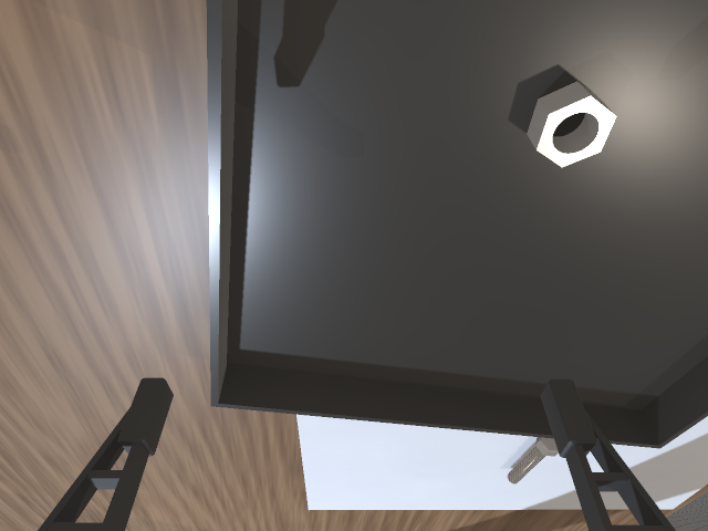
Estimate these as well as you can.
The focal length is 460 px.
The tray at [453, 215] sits 164 millimetres from the camera.
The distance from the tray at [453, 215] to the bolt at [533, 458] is 202 millimetres.
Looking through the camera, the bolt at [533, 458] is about 288 millimetres away.
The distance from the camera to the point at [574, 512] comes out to 381 millimetres.
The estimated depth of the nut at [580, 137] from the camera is 138 millimetres.
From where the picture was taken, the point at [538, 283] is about 188 millimetres away.
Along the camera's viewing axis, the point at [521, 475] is 303 millimetres out.
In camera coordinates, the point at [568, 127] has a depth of 141 millimetres.
